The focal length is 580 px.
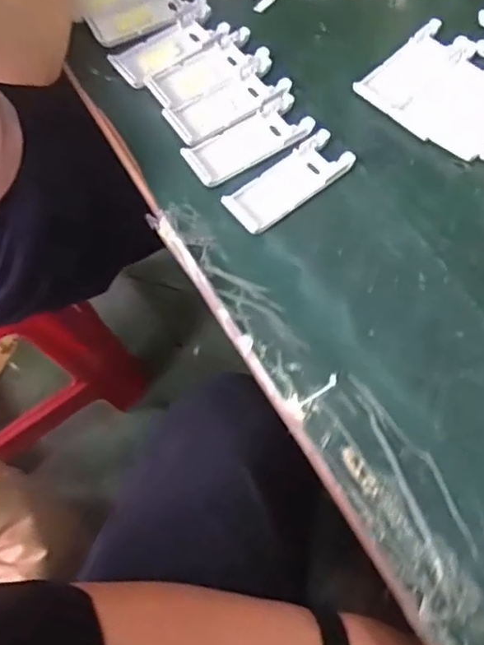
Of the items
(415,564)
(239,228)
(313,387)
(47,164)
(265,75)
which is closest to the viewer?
(415,564)

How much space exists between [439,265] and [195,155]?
20.9cm

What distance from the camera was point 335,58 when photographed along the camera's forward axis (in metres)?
0.51

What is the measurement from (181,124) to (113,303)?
56.7cm

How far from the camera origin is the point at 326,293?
42.5cm

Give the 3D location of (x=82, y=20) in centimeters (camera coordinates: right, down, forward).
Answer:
(-13.9, -26.4, 51.4)

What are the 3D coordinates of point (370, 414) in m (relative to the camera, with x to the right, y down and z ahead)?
(0.087, 0.062, 0.392)

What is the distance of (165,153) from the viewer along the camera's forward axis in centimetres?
46.7

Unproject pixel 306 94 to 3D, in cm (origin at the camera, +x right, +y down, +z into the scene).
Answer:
(5.4, -19.2, 49.1)

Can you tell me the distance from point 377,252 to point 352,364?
0.300 feet

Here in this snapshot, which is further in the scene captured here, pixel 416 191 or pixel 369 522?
pixel 416 191

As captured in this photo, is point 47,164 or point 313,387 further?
point 47,164

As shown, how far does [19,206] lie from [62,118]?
0.10 m

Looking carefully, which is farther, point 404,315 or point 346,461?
point 404,315

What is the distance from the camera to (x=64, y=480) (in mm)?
1026

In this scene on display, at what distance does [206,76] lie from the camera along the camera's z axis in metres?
0.50

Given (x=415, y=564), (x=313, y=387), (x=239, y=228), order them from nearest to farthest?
(x=415, y=564) → (x=313, y=387) → (x=239, y=228)

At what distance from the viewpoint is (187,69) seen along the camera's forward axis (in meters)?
0.51

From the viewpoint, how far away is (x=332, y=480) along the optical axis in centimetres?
38.1

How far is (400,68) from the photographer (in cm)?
49.9

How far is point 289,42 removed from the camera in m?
0.52

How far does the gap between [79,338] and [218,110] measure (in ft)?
1.69

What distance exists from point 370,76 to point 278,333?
0.25 meters
